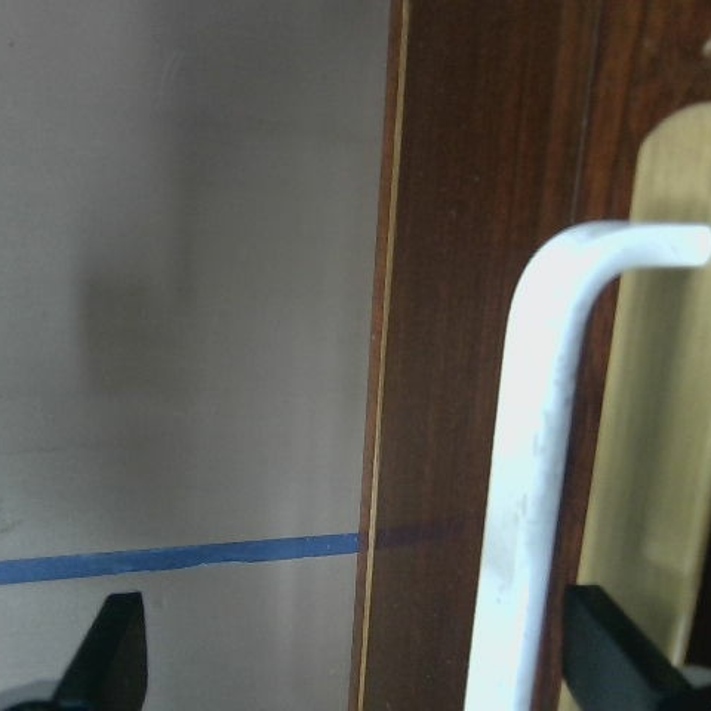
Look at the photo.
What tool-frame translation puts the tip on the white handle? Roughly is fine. Right by 3 cm, then up by 8 cm, then back by 3 cm.
